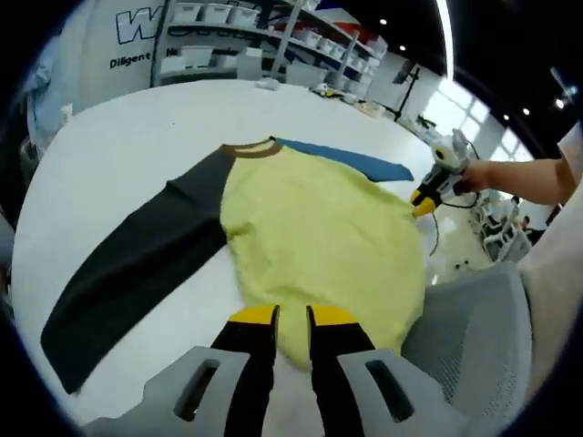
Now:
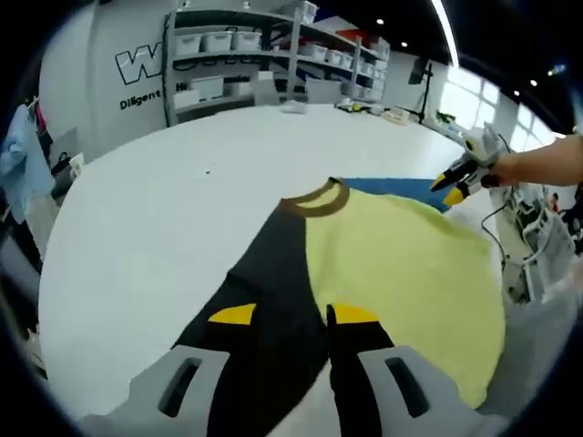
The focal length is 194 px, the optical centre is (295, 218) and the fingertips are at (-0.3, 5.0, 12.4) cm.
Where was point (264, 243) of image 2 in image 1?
[200, 169]
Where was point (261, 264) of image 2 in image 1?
[193, 180]
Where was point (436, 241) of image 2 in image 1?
[355, 196]
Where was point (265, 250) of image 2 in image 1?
[199, 174]
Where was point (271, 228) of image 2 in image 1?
[208, 162]
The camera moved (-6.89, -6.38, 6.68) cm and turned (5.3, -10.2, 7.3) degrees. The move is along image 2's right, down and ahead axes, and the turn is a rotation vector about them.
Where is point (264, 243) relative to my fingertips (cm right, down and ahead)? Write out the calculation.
Same point in image 1: (200, 169)
Lens distortion: too large to triangulate
Depth by eye ≈ 23.3 cm
Right of the camera = (x - centre x) · depth / focal length = (264 - 295) · 23.3 / 194 = -3.7 cm
Down from the camera = (y - centre y) · depth / focal length = (243 - 218) · 23.3 / 194 = 3.0 cm
From the fingertips = (right, down, depth) - fingertips = (-3.7, 3.0, 23.3) - (-0.3, 5.0, 12.4) = (-3.4, -2.0, 10.9) cm
If I closed now, would that point be between the fingertips? no
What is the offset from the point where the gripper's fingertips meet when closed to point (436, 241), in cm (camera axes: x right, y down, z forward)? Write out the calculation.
Same point in image 1: (355, 196)
Lens distortion: too large to triangulate
Depth by eye ≈ 25.4 cm
Right of the camera ≈ 23.2 cm
Down from the camera ≈ 3.9 cm
From the fingertips = (right, down, depth) - fingertips = (23.2, 3.9, 25.4) - (-0.3, 5.0, 12.4) = (23.5, -1.1, 13.0) cm
If I closed now, would that point be between the fingertips? no
